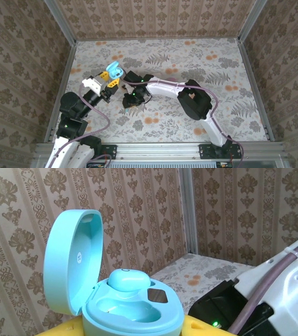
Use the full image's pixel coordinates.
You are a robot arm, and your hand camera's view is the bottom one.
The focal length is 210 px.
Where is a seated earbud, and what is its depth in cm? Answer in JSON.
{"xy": [128, 279], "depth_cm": 9.7}
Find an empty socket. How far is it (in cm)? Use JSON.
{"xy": [123, 310], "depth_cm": 8.5}
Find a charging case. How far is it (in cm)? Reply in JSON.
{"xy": [132, 328], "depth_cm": 6.5}
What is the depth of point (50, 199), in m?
0.609
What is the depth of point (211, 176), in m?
0.846
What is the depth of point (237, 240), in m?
0.857
